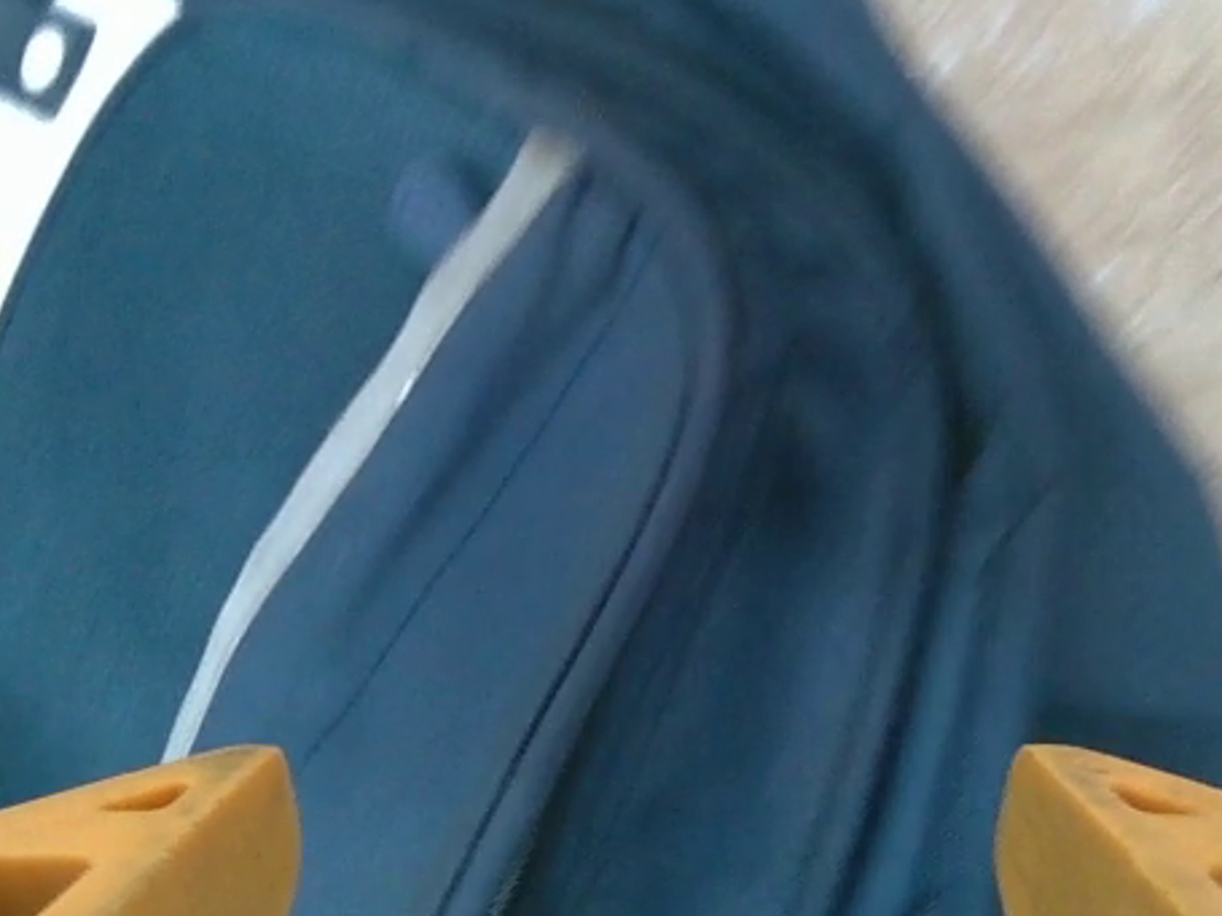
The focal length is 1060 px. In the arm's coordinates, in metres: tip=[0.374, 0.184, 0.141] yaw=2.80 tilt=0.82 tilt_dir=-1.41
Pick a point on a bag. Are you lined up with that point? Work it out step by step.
Bag: pixel (417, 321)
Spot straight below the gripper: (792, 763)
Offset right in the image ≈ -0.058 m
Offset up in the image ≈ 0.063 m
Image right, in the arm's axes = (cos(yaw), sin(yaw)) = (cos(2.80), sin(2.80)) = (-0.942, 0.335)
Image up, in the arm's axes = (-sin(yaw), cos(yaw)) = (-0.335, -0.942)
Move = offset right × image right + offset up × image up = -0.058 × (-0.942, 0.335) + 0.063 × (-0.335, -0.942) = (0.034, -0.079) m
Target = tip + move = (0.374, 0.184) + (0.034, -0.079) = (0.408, 0.105) m
Length of the move = √(0.034² + (-0.079)²) = 0.086 m
Lined up (within 0.02 m)? 0.086 ≥ 0.02, so no
